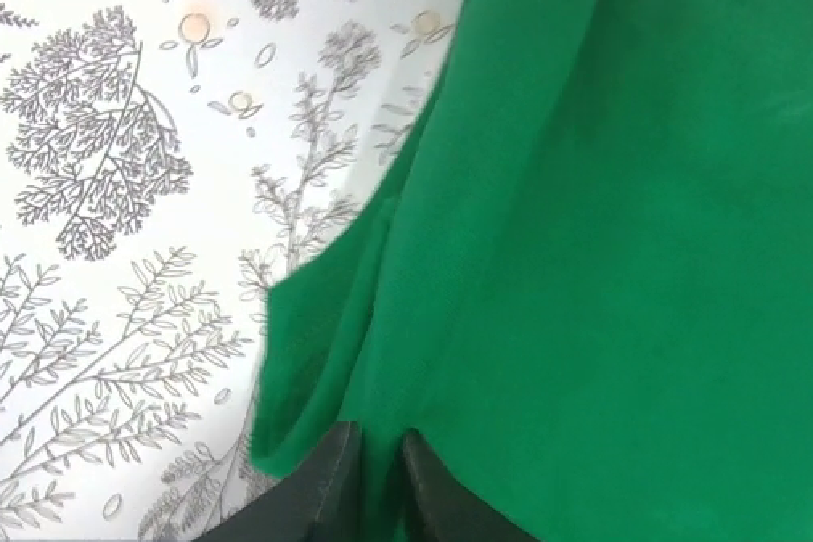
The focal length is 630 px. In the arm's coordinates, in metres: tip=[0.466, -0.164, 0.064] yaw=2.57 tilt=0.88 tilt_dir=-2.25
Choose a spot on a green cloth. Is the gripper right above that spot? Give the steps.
Green cloth: pixel (620, 277)
Going straight down, the gripper lands at: (375, 439)
Offset right in the picture ≈ 0.071 m
Offset up in the picture ≈ 0.042 m
Picture right, in the arm's axes = (cos(yaw), sin(yaw)) = (cos(2.57), sin(2.57)) = (-0.841, 0.541)
Picture up, in the arm's axes = (-sin(yaw), cos(yaw)) = (-0.541, -0.841)
Move = offset right · picture right + offset up · picture up = 0.071 · (-0.841, 0.541) + 0.042 · (-0.541, -0.841) = (-0.082, 0.003) m
Target = tip + move = (0.466, -0.164) + (-0.082, 0.003) = (0.384, -0.161) m
Length of the move = √((-0.082)² + 0.003²) = 0.082 m
Lined up (within 0.02 m)? 0.082 ≥ 0.02, so no
